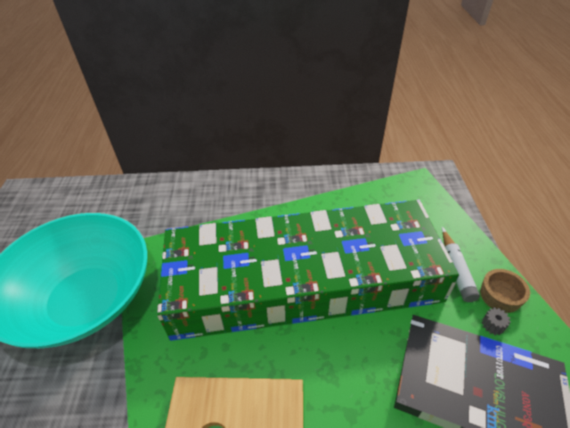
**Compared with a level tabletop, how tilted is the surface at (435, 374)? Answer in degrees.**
9°

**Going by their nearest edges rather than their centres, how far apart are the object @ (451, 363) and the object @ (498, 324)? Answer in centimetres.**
0.5 centimetres

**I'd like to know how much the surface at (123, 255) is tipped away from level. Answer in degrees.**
42°

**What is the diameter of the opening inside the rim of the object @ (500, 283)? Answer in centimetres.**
3.2 centimetres

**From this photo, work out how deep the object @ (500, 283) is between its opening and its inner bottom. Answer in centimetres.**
1.3 centimetres

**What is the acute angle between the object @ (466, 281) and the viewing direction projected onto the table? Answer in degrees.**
1°

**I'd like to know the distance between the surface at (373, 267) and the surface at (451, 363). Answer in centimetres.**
10.0 centimetres

